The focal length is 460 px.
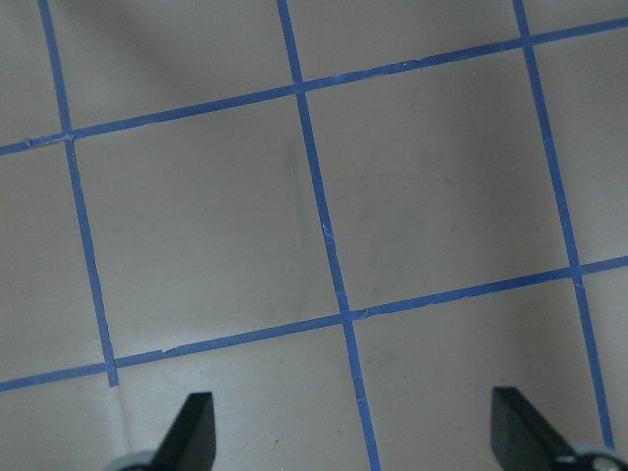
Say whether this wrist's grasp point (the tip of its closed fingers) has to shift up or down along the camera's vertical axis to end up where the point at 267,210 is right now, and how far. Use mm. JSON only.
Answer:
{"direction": "up", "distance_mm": 83}

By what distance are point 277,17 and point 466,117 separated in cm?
21.9

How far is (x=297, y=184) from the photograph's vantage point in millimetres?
466

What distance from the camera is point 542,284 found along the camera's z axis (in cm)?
46.3

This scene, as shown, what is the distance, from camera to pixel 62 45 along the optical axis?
47.0cm

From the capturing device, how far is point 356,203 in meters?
0.465

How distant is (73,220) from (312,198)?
0.247 meters

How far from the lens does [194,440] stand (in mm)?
123

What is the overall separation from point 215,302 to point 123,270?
10.0 centimetres

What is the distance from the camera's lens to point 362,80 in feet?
1.529

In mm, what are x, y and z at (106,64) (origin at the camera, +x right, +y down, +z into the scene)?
(-216, -176, 469)

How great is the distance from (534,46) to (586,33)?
55mm

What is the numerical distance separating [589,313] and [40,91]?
0.606 meters

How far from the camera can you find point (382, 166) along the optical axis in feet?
1.527

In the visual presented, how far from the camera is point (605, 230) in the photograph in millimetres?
462

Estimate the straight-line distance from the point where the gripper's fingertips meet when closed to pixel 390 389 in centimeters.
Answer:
32.6

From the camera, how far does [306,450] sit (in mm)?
465

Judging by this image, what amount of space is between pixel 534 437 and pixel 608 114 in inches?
18.07

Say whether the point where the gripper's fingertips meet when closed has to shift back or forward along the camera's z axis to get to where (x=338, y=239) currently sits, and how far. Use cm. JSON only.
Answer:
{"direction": "forward", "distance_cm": 30.5}

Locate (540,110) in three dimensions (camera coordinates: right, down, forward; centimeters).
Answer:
(22.8, -12.7, 46.4)

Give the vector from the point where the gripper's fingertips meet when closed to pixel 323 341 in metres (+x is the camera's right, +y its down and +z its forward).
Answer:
(-0.004, 0.051, 0.305)

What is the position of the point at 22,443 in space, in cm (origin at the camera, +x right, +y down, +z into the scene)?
(-30.4, 21.4, 46.7)
